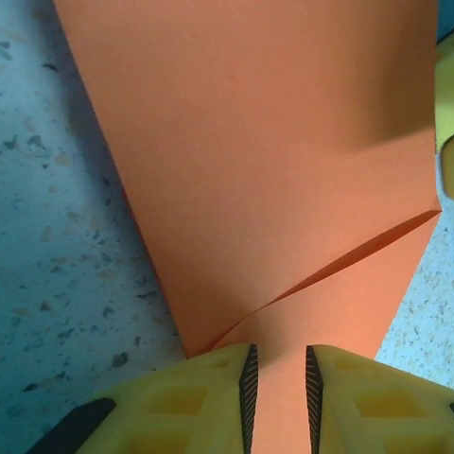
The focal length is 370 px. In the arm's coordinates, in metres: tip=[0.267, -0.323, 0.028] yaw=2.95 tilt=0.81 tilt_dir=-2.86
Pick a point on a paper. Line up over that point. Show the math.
Paper: at (278, 170)
Going straight down, the gripper lands at: (255, 347)
Offset right in the picture ≈ 0.005 m
Offset up in the picture ≈ 0.048 m
Picture right, in the arm's axes = (cos(yaw), sin(yaw)) = (cos(2.95), sin(2.95)) = (-0.982, 0.190)
Picture up, in the arm's axes = (-sin(yaw), cos(yaw)) = (-0.190, -0.982)
Move = offset right × picture right + offset up × picture up = 0.005 × (-0.982, 0.190) + 0.048 × (-0.190, -0.982) = (-0.014, -0.046) m
Target = tip + move = (0.267, -0.323) + (-0.014, -0.046) = (0.253, -0.369) m
Distance to move = √((-0.014)² + (-0.046)²) = 0.048 m
Lined up already (within 0.02 m)? 0.048 ≥ 0.02, so no
